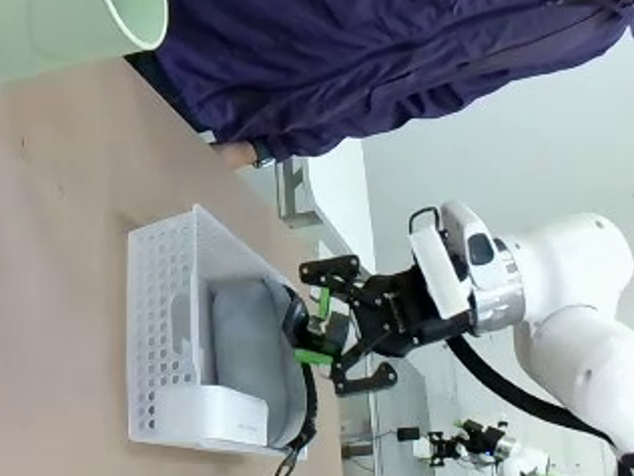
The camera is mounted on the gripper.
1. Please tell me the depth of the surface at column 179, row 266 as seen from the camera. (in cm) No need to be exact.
The range from the camera to the surface at column 179, row 266 is 62 cm.
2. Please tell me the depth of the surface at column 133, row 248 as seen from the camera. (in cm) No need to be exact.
The range from the camera to the surface at column 133, row 248 is 65 cm.
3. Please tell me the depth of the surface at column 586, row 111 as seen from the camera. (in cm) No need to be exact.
The range from the camera to the surface at column 586, row 111 is 305 cm.
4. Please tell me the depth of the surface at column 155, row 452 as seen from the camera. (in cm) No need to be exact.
The range from the camera to the surface at column 155, row 452 is 63 cm.
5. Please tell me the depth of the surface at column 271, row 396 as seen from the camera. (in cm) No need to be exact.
The range from the camera to the surface at column 271, row 396 is 75 cm.
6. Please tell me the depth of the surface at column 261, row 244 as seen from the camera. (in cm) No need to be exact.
The range from the camera to the surface at column 261, row 244 is 102 cm.
